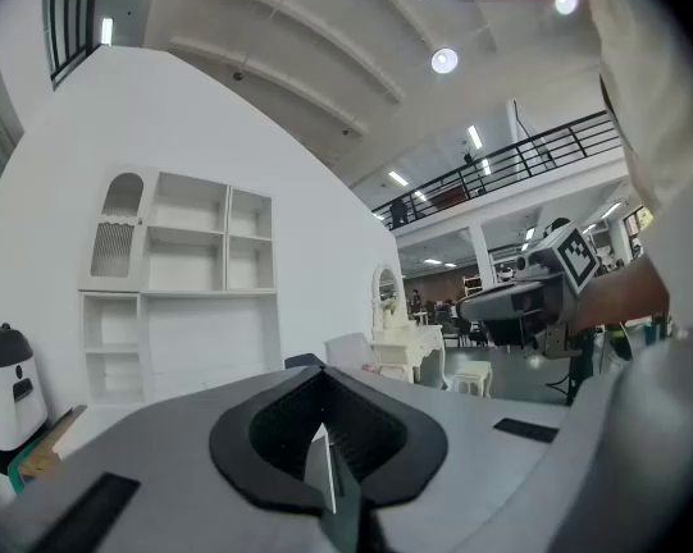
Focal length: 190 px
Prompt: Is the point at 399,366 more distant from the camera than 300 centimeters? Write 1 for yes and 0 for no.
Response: 0

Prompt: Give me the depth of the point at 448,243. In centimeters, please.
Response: 564 centimeters

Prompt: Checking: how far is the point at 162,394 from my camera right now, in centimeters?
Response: 62 centimeters

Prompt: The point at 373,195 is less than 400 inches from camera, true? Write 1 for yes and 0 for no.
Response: 1

